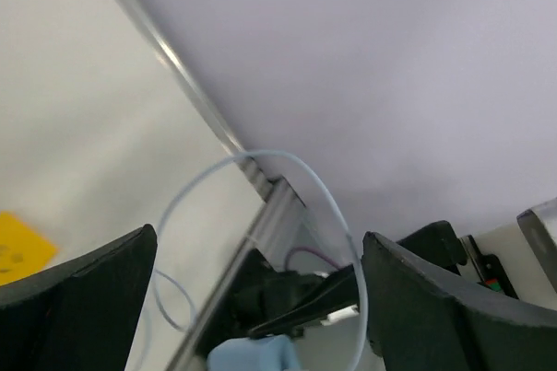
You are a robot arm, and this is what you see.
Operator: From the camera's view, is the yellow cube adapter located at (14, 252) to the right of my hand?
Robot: no
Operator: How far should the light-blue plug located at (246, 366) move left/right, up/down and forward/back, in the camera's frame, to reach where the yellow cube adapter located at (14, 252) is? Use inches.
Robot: 8 inches left / 2 inches up / 5 inches forward
